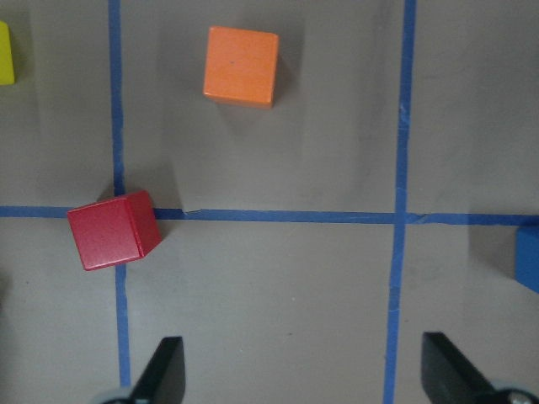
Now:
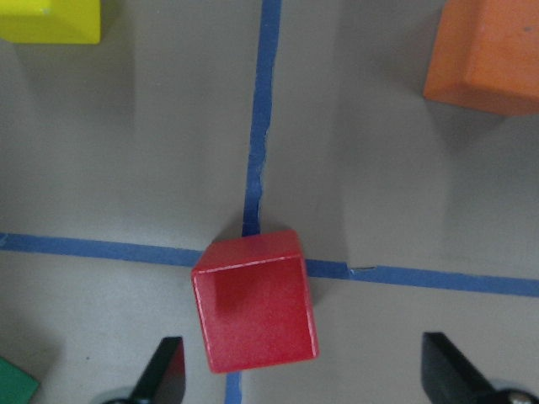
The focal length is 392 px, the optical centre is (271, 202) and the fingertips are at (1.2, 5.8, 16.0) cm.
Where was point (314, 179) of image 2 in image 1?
[155, 157]
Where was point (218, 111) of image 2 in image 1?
[90, 120]
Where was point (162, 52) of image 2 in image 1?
[53, 86]
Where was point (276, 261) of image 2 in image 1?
[113, 201]
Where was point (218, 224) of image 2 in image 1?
[98, 189]
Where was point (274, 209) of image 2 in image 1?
[133, 178]
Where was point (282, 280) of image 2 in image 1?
[118, 213]
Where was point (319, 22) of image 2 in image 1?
[148, 60]
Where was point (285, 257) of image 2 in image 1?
[117, 199]
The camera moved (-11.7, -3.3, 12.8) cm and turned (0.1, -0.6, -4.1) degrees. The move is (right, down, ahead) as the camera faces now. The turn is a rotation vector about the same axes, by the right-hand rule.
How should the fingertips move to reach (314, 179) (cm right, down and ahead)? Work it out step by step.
Match in image 1: (155, 157)
Lens distortion: small
Corrected for the turn = (155, 157) rotated by (-0.1, 0.6, 4.1) degrees = (163, 150)
Disparity in x = 163 - 314 = -151 px
Pixels from centre = 163 - 271 = -108 px
Depth = (focal length × move right - pixels from centre × move ahead) / disparity = (392 × (-11.7) - (-108) × 12.8) / (-151) = (-4586.4 - (-1382.4)) / (-151) = -3204 / (-151) = 21.2 cm
Right of the camera = (x - centre x) × depth / focal length = (314 - 271) × 21.2 / 392 = 2.3 cm
Down from the camera = (y - centre y) × depth / focal length = (179 - 202) × 21.2 / 392 = -1.2 cm
From the fingertips = (right, down, depth) - fingertips = (2.3, -1.2, 21.2) - (1.2, 5.8, 16.0) = (1.1, -7.0, 5.2) cm
Between the fingers? no
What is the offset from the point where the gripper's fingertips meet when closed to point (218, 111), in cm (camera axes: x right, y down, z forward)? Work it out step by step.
Match in image 1: (90, 120)
Lens distortion: small
Corrected for the turn = (90, 120) rotated by (-0.1, 0.6, 4.1) degrees = (101, 109)
Disparity in x = 101 - 218 = -117 px
Pixels from centre = 101 - 271 = -170 px
Depth = (focal length × move right - pixels from centre × move ahead) / disparity = (392 × (-11.7) - (-170) × 12.8) / (-117) = (-4586.4 - (-2176)) / (-117) = -2410.4 / (-117) = 20.6 cm
Right of the camera = (x - centre x) × depth / focal length = (218 - 271) × 20.6 / 392 = -2.8 cm
Down from the camera = (y - centre y) × depth / focal length = (111 - 202) × 20.6 / 392 = -4.8 cm
From the fingertips = (right, down, depth) - fingertips = (-2.8, -4.8, 20.6) - (1.2, 5.8, 16.0) = (-4.0, -10.6, 4.6) cm
Between the fingers? no
